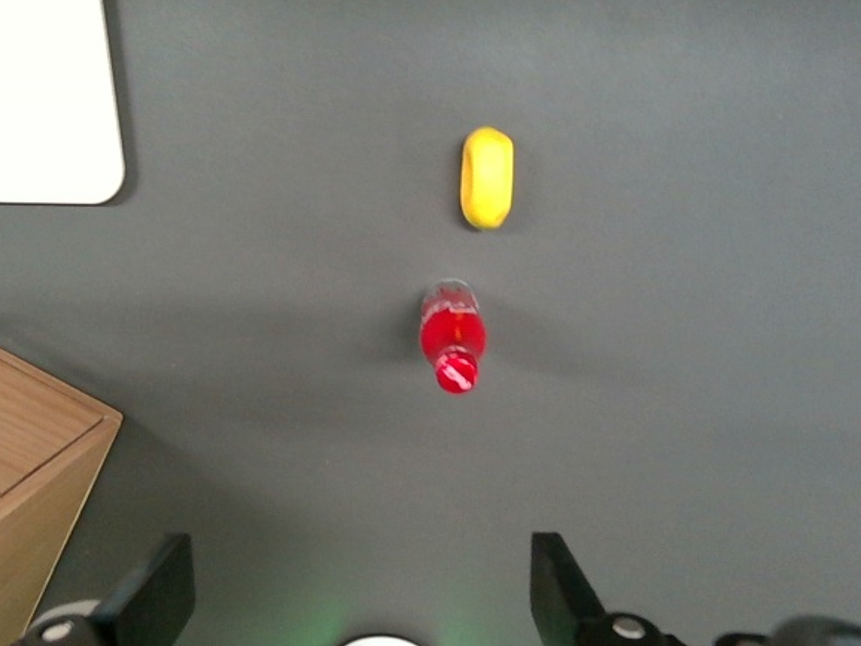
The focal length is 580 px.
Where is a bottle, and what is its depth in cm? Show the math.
Location: (452, 325)
Edges: (420, 337), (484, 337)
Size in pixels = 484 − 420 = 64 px
Physical size ≈ 4.8 cm
Depth = focal length × physical size / size in pixels = 580 × 4.8 / 64 = 43.5 cm
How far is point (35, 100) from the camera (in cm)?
51.0
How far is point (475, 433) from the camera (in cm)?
59.4
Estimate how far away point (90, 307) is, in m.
0.573
